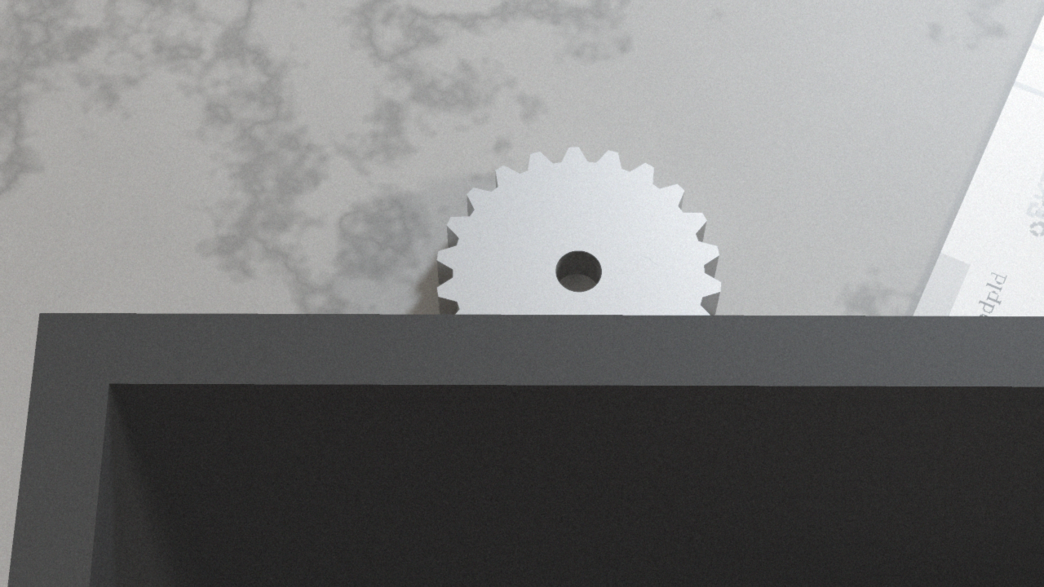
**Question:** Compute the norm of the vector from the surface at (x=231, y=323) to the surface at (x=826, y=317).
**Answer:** Around 70 millimeters, point to point.

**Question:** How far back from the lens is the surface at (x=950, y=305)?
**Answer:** Close to 369 millimeters.

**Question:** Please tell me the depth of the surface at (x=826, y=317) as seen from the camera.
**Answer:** Estimated at 236 millimeters.

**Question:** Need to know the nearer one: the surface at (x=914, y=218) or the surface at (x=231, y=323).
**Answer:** The nearer one is the surface at (x=231, y=323).

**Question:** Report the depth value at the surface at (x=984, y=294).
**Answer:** Around 370 millimeters.

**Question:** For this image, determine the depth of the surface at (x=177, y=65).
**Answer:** 391 millimeters or so.

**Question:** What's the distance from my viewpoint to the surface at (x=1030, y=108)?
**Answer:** Somewhere near 387 millimeters.

